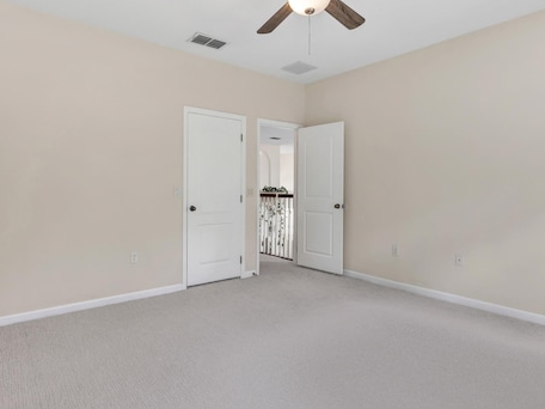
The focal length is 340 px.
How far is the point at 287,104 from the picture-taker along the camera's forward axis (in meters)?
5.02

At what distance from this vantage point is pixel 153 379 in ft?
7.01

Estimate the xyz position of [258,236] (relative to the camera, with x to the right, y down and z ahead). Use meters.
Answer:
(-0.20, 0.43, 4.74)

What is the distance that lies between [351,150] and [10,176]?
383cm

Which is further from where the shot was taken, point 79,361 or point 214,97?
point 214,97

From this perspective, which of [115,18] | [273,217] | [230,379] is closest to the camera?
[230,379]

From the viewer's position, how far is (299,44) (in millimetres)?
3726

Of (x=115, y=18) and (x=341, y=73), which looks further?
(x=341, y=73)

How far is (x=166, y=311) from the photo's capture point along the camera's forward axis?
3290 millimetres

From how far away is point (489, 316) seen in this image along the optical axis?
3388 mm

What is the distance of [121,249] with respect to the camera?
137 inches

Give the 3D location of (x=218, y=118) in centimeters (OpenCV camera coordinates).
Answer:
(-69, -108, 422)

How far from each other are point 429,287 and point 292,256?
7.23 ft

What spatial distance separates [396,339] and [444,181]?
1.83 meters

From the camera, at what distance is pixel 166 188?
3781 millimetres

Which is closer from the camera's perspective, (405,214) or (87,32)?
(87,32)

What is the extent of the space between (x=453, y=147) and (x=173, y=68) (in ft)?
10.4

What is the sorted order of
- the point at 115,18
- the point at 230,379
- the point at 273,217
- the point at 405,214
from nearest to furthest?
1. the point at 230,379
2. the point at 115,18
3. the point at 405,214
4. the point at 273,217

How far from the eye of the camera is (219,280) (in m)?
4.33

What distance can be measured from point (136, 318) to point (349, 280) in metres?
2.64

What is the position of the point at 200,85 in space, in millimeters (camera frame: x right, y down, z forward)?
(-882, -1442, 4039)

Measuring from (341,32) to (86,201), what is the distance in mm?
3020

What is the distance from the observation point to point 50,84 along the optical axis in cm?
298
